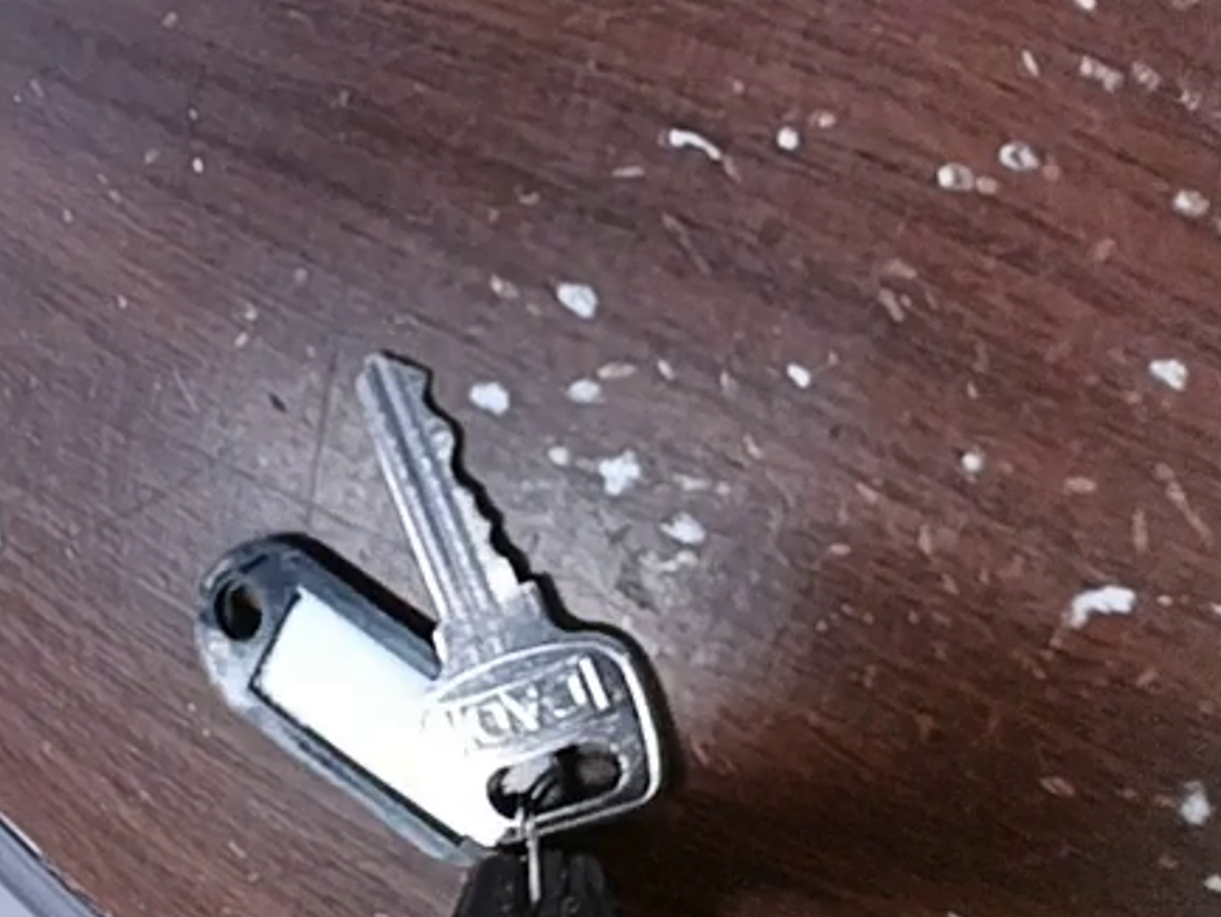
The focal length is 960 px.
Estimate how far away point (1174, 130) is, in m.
0.07
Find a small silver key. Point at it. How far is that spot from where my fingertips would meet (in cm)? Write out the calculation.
Where the fingertips would meet: pixel (537, 895), depth ≈ 9.2 cm
Small silver key: pixel (524, 693), depth ≈ 9.4 cm
Ahead = object depth - fingertip depth = 9.4 - 9.2 = 0.2 cm
Right of the fingertips ≈ -0.1 cm
Down from the fingertips ≈ -2.3 cm
Straight-line distance = √(ahead² + right² + down²) = √(0.2² + (-0.1)² + (-2.3)²) = 2.3 cm
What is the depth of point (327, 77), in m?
0.10
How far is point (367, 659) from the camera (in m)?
0.10
